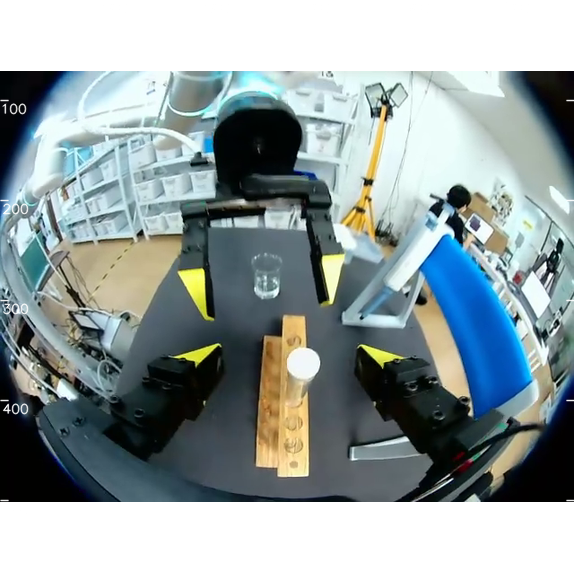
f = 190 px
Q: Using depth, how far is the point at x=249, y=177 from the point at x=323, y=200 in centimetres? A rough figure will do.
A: 7 cm.
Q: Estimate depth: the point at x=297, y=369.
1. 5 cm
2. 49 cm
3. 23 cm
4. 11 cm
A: 4
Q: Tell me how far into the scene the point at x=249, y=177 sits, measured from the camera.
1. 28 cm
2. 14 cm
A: 2
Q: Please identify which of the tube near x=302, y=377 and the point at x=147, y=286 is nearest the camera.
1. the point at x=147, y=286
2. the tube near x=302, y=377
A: 2
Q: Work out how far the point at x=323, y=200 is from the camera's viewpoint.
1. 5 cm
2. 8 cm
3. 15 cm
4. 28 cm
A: 3
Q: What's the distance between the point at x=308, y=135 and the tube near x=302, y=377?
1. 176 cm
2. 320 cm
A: 1
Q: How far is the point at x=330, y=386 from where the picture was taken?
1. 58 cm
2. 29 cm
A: 2
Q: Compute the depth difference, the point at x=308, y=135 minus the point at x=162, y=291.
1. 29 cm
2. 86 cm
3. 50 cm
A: 2
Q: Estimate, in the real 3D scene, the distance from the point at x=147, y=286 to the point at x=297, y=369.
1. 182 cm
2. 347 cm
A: 1
